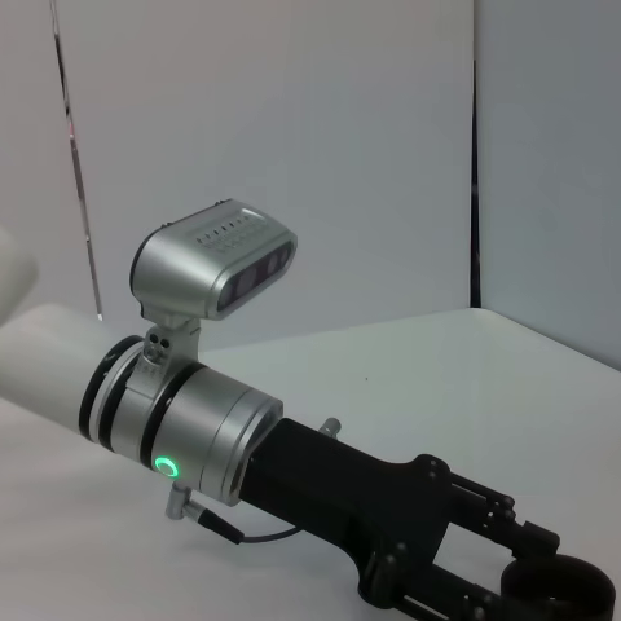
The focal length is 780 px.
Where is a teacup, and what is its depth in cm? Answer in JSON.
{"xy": [563, 591], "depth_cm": 37.2}
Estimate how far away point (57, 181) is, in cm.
69.6
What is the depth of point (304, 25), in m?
0.740
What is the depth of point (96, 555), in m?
0.455
